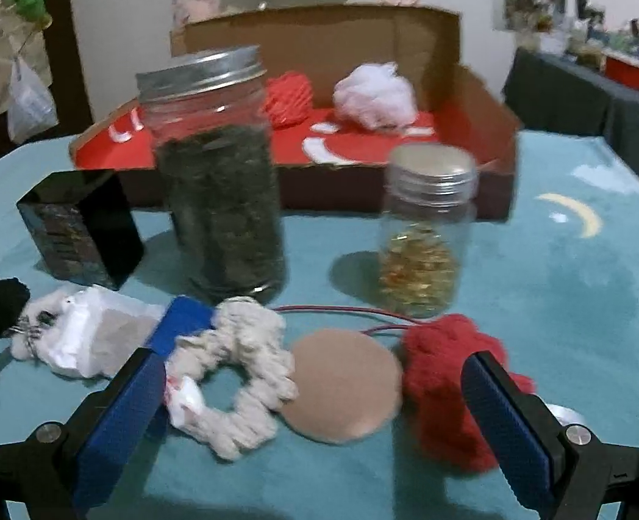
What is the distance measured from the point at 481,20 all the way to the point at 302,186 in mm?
1230

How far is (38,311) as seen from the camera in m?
0.18

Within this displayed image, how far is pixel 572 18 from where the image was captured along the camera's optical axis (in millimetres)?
873

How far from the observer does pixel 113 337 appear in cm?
16.2

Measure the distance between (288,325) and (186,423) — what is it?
7.4 centimetres

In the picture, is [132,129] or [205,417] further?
[132,129]

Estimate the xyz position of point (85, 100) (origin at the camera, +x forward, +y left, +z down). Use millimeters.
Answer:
(1392, 1087, -735)

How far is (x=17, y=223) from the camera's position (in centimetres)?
28.8

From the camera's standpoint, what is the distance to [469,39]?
107.3 centimetres

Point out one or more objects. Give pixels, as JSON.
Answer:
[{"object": "cluttered side table", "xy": [638, 103]}]

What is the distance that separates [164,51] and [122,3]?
31.4 cm

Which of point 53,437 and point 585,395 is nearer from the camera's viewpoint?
point 53,437

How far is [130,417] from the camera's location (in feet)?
0.28

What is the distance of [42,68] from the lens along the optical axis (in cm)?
106.3

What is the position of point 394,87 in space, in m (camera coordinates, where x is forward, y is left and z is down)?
(0.363, -0.080, -0.181)

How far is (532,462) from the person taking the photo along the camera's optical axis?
64 mm

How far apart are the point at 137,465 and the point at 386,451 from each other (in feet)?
0.33

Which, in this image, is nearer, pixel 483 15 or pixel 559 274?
pixel 559 274
